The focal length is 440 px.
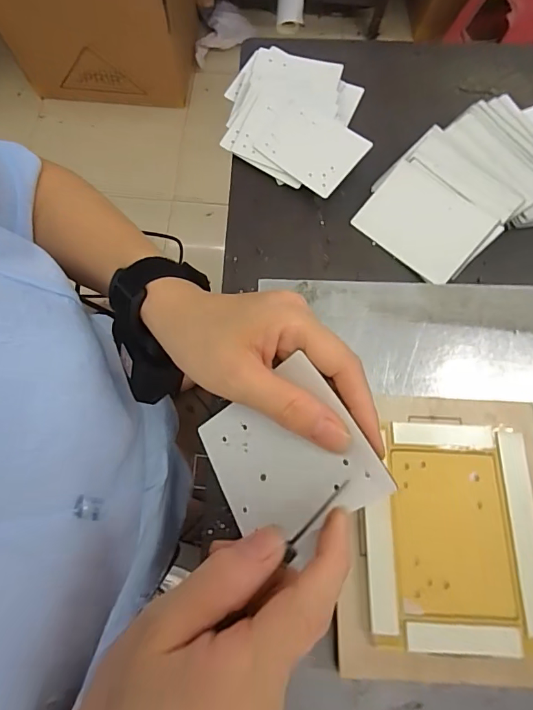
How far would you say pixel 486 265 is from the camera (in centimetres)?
44.9

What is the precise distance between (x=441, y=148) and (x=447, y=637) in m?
0.400

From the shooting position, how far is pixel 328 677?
14.53 inches

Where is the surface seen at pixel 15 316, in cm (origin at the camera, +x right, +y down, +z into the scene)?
(-13.4, -2.3, 22.7)

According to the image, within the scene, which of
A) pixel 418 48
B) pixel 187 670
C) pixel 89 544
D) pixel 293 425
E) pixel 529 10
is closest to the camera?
pixel 187 670

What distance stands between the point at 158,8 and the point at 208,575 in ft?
4.472

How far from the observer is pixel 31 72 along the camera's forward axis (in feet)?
4.485

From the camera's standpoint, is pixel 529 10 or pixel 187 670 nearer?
pixel 187 670

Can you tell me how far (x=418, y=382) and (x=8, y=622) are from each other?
1.030 ft

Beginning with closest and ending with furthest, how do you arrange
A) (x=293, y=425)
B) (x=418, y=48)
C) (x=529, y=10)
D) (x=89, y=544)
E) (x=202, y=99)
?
(x=293, y=425) → (x=89, y=544) → (x=418, y=48) → (x=529, y=10) → (x=202, y=99)

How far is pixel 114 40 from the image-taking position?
1161 millimetres

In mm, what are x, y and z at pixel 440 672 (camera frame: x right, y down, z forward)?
(110, 195, 353)

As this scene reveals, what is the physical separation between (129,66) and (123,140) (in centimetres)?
60.8

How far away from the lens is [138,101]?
57.16 inches

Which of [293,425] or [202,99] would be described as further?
[202,99]

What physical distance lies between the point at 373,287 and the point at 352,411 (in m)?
0.207

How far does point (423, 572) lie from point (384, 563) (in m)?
0.026

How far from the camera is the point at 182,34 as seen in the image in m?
1.366

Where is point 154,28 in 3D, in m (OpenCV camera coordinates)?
(-0.326, -0.958, 1.094)

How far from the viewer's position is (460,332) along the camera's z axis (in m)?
0.405

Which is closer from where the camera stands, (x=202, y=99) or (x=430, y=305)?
(x=430, y=305)

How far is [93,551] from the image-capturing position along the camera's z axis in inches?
10.82

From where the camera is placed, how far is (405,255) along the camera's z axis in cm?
43.5
